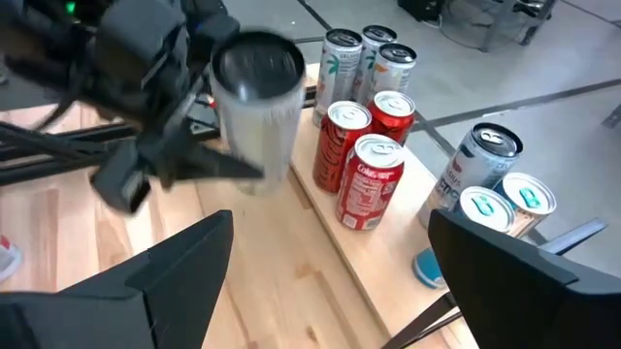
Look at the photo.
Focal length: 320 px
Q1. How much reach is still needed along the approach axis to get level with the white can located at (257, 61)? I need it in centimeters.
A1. 9.9 cm

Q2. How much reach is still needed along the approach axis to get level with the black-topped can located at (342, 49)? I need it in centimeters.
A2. 37.9 cm

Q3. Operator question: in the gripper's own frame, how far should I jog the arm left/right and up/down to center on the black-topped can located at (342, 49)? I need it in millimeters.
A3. 36 mm to the right; 60 mm up

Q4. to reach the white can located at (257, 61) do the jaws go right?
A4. no

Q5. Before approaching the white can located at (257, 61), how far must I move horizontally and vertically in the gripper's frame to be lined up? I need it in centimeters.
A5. 4.0 cm to the left; 5.1 cm up

